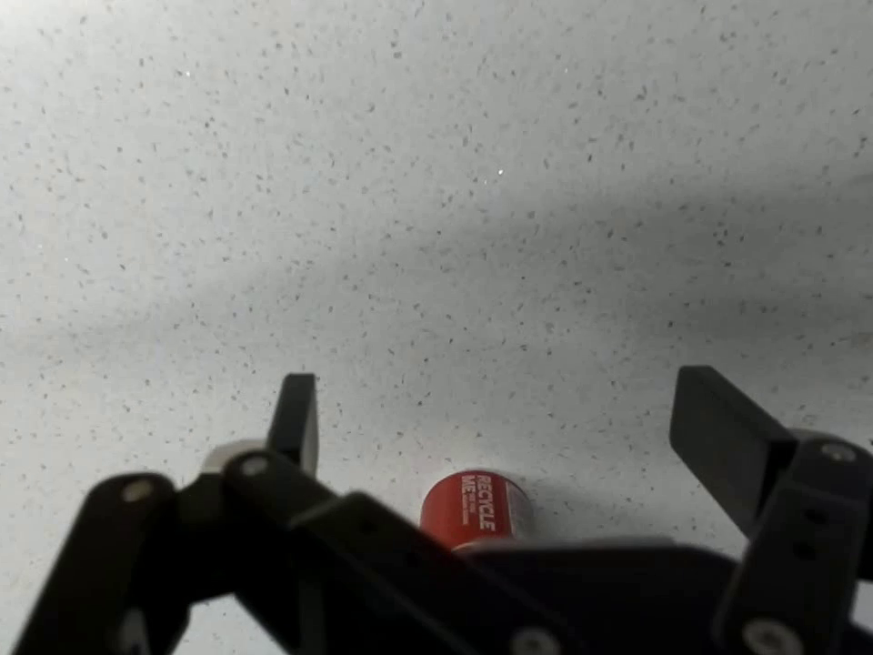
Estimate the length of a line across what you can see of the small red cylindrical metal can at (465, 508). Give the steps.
Physical size ~ 5.2 cm
Edges: (421, 516), (526, 499)
Size in the image = sqrt((526 - 421)**2 + (516 - 499)**2) = 106 px
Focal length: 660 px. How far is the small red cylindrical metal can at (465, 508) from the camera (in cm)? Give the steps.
Depth = focal length * physical size / size in the image = 660 * 5.2 / 106 = 32.4 cm
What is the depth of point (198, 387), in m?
0.336
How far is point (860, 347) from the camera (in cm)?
29.4
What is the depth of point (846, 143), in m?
0.265
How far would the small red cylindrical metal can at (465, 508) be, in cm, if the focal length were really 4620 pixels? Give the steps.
Depth = focal length * physical size / size in the image = 4620 * 5.2 / 106 = 226.6 cm
